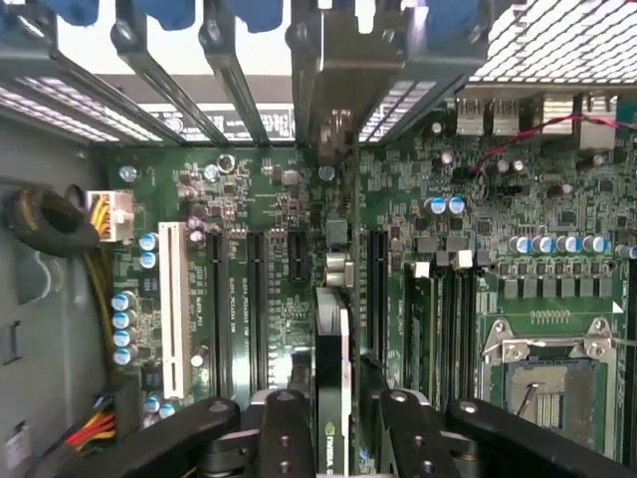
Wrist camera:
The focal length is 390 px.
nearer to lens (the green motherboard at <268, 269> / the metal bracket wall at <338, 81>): the metal bracket wall
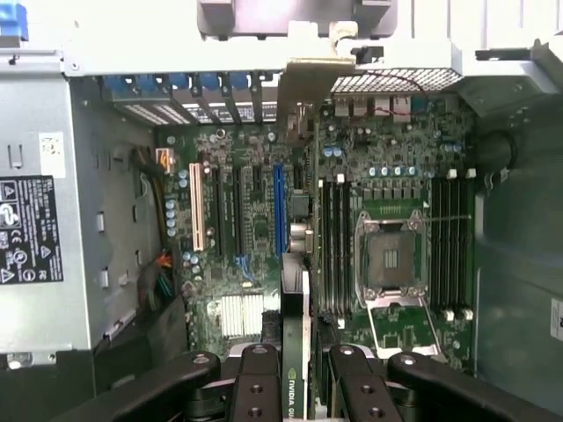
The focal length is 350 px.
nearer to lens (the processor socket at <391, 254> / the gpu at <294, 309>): the gpu
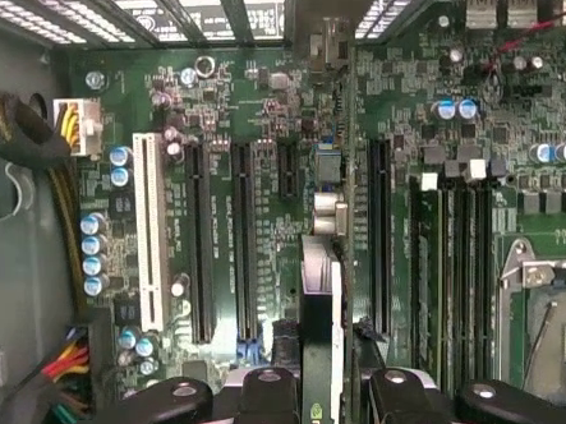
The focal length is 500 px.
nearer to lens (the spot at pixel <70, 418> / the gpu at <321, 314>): the gpu at <321, 314>
